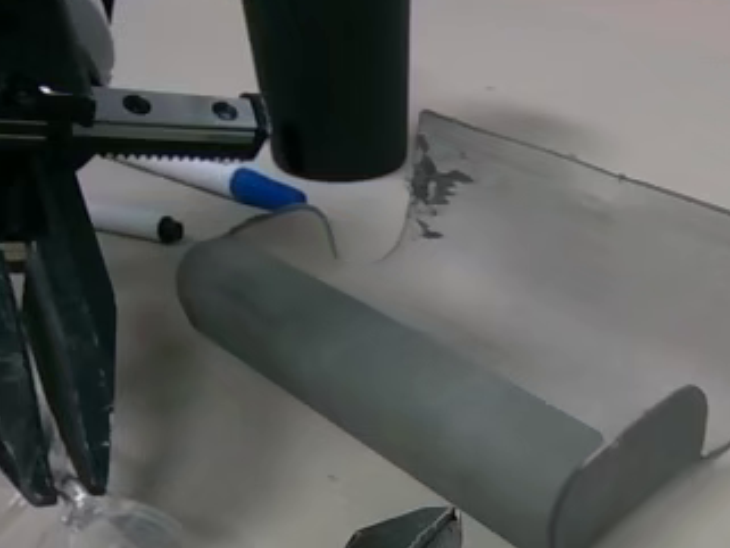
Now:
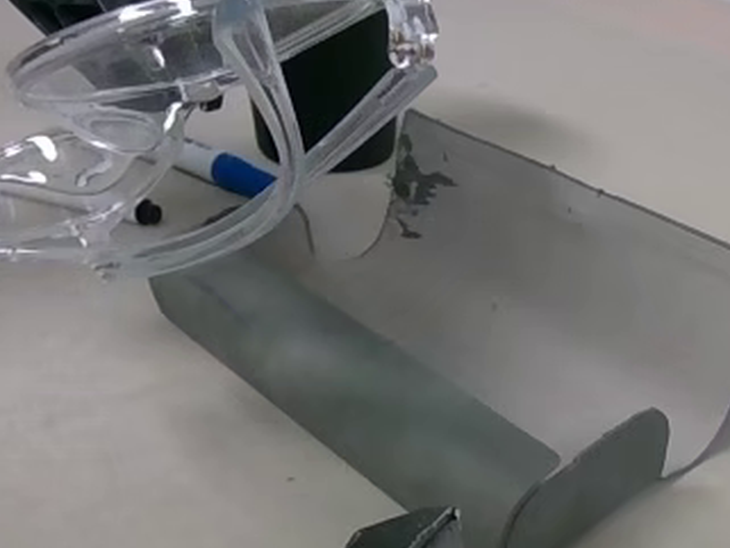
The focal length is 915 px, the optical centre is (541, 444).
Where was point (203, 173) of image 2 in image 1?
[222, 190]
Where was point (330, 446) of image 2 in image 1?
[368, 443]
